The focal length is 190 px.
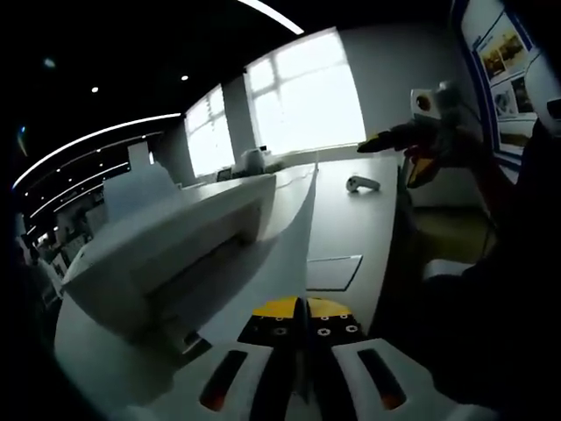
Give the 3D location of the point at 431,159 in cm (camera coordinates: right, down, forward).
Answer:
(17.9, -6.9, 18.5)

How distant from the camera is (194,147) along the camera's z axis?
409.4 centimetres

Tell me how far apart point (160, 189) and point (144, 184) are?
0.189 ft

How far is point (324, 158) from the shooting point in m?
2.406

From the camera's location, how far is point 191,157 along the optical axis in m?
4.315

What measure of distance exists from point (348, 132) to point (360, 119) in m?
0.246

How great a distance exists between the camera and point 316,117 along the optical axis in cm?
228.8

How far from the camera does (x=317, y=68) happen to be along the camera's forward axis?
1.951 meters

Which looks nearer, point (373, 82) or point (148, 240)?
point (148, 240)

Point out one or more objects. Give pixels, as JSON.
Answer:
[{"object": "white boxy printer", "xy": [167, 254]}]

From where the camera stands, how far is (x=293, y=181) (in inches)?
43.43

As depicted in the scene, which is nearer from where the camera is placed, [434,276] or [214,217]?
[214,217]

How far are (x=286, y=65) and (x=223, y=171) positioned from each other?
6.367 feet

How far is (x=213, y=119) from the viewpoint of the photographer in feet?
11.016

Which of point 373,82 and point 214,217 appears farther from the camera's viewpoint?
point 373,82

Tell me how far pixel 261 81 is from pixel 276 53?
0.562 metres

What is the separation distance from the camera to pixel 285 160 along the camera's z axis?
2752 mm

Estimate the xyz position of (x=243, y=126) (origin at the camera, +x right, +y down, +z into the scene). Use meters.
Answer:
(-0.896, -1.500, 2.924)
